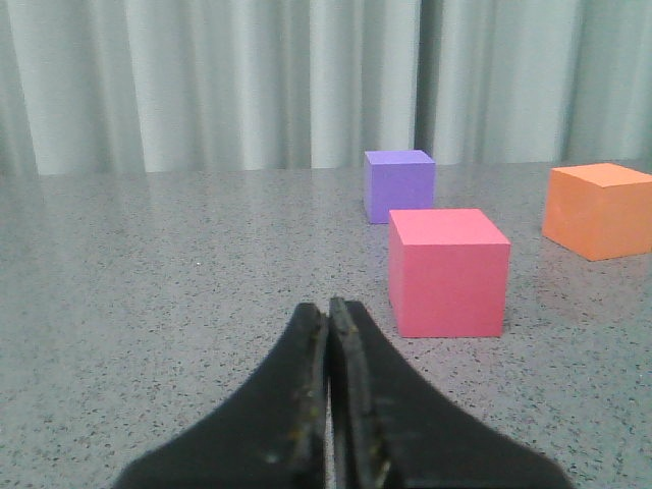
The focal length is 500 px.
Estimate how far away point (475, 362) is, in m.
0.275
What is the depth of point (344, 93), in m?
0.674
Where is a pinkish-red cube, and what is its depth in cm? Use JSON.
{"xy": [449, 254], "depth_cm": 27.8}
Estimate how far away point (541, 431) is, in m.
0.226
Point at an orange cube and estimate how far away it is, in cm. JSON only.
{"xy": [598, 206], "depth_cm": 38.4}
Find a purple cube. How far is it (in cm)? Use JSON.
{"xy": [399, 177], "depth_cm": 46.7}
